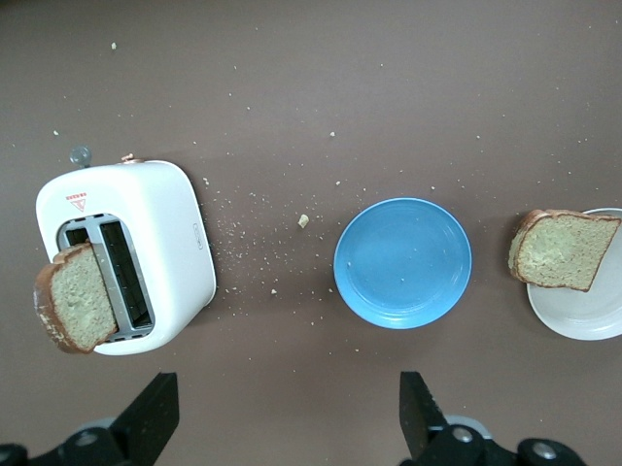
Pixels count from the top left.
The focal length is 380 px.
- With a left-right mirroring error, which side of the gripper would the toaster show up on in the camera image, left or right?
- right
- If the toaster were moved to the opposite side of the gripper, would it then be to the left of the gripper from the camera's view?
- no
